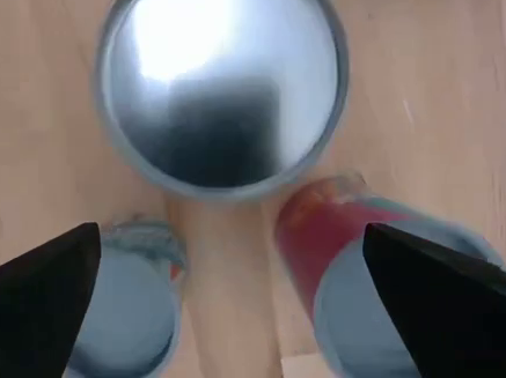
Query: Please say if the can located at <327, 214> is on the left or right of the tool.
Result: right
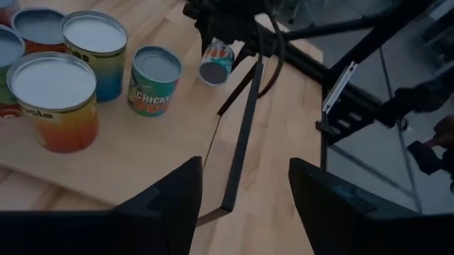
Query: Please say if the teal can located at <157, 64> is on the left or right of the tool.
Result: left
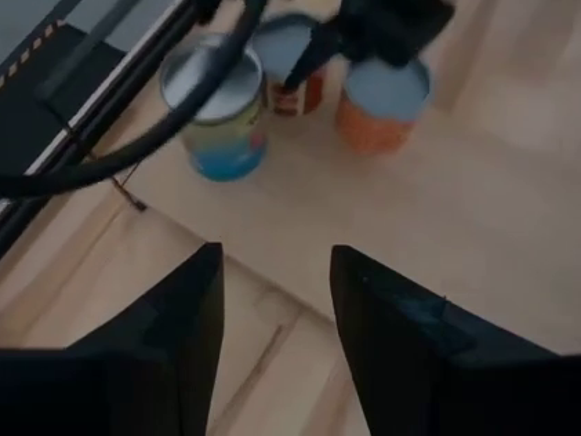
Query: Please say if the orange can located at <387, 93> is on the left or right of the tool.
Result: right
